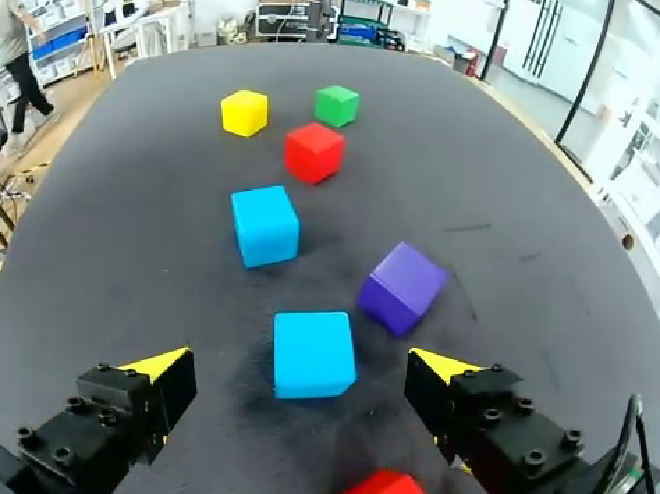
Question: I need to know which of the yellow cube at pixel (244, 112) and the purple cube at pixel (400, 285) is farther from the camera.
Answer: yellow cube

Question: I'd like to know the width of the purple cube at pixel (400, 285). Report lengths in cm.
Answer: 3.0

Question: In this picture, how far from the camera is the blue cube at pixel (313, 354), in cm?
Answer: 10.3

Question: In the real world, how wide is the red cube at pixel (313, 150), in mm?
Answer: 42

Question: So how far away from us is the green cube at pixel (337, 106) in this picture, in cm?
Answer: 24.6

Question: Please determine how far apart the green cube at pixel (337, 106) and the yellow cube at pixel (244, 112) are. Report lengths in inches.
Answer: 3.3

